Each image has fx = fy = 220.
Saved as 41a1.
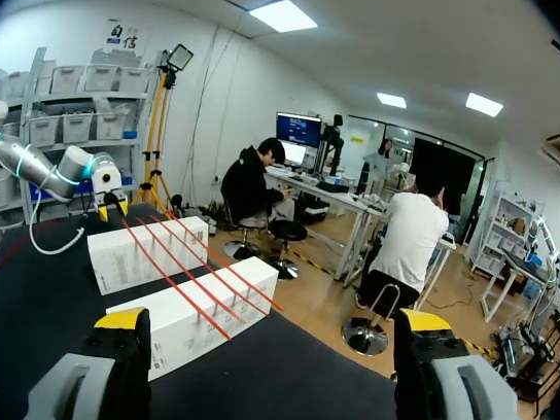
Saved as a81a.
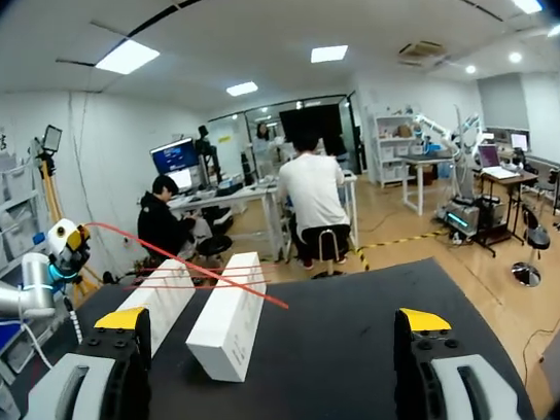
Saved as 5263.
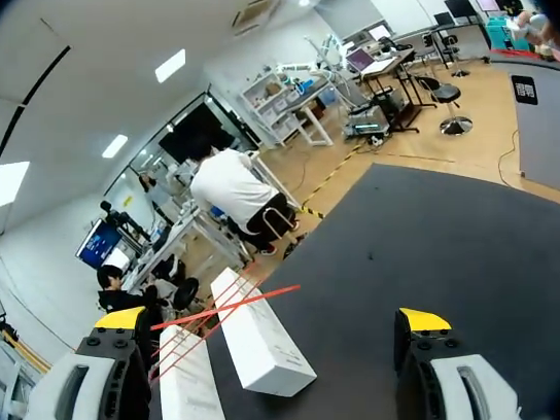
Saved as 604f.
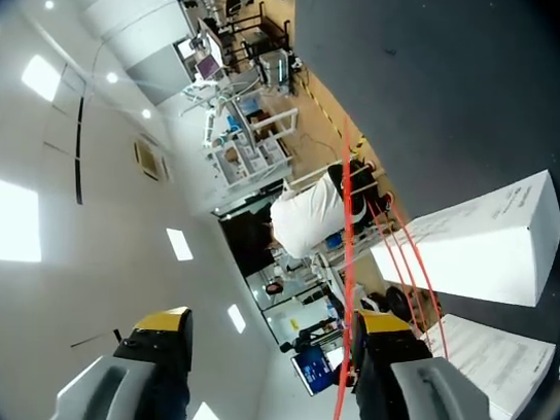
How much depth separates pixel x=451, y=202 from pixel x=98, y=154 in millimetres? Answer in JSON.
{"result_mm": 1753}
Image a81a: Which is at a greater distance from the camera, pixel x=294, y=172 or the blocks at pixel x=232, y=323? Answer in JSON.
{"result": "pixel x=294, y=172"}
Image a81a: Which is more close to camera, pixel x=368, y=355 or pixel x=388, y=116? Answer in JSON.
{"result": "pixel x=368, y=355"}
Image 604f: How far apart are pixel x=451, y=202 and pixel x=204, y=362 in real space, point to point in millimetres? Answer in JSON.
{"result_mm": 3189}
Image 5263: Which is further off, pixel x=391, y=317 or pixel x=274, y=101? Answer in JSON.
{"result": "pixel x=274, y=101"}
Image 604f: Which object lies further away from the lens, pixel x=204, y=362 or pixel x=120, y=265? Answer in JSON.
{"result": "pixel x=204, y=362"}
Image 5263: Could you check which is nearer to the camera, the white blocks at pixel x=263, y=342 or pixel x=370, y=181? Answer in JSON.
{"result": "white blocks at pixel x=263, y=342"}
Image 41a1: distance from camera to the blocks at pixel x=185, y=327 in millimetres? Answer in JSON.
{"result_mm": 228}
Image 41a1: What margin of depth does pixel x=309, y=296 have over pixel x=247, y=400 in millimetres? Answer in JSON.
{"result_mm": 1445}
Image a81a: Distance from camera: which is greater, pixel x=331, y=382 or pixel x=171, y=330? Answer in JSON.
{"result": "pixel x=171, y=330"}
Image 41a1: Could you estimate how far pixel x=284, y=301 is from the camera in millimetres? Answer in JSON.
{"result_mm": 1566}
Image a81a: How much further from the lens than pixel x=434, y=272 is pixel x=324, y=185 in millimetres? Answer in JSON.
{"result_mm": 1030}
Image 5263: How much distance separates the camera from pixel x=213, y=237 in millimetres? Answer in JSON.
{"result_mm": 1974}
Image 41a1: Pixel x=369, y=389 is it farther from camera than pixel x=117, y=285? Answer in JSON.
{"result": false}
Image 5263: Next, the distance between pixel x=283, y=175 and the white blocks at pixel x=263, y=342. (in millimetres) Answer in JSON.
{"result_mm": 3106}
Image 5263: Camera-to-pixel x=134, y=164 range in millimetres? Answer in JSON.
{"result_mm": 4906}
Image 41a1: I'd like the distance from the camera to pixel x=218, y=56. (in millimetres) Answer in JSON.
{"result_mm": 2278}
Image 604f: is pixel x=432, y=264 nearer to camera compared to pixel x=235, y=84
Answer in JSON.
{"result": true}
